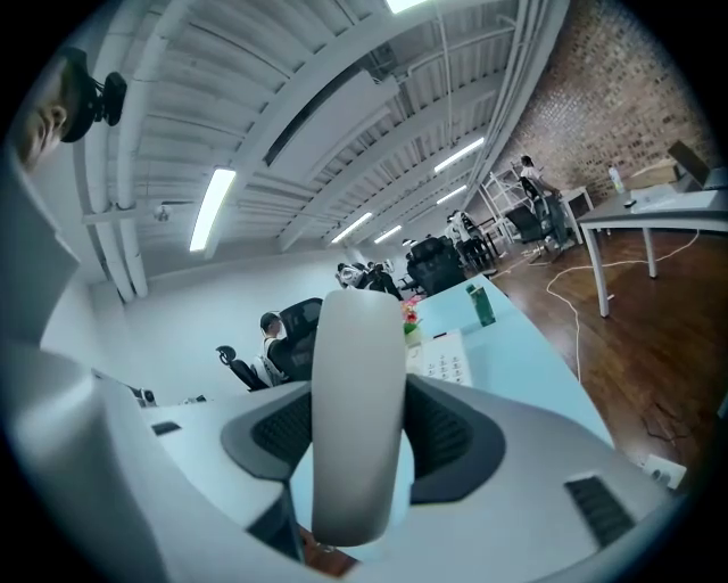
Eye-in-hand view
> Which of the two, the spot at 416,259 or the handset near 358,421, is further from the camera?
The spot at 416,259
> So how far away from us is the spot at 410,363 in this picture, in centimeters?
About 41.4 centimeters
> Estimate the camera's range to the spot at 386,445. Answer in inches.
About 2.7 inches
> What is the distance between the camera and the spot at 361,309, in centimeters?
About 9.4 centimeters
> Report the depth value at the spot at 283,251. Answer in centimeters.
About 362.6 centimeters
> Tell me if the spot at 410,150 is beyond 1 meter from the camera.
Yes
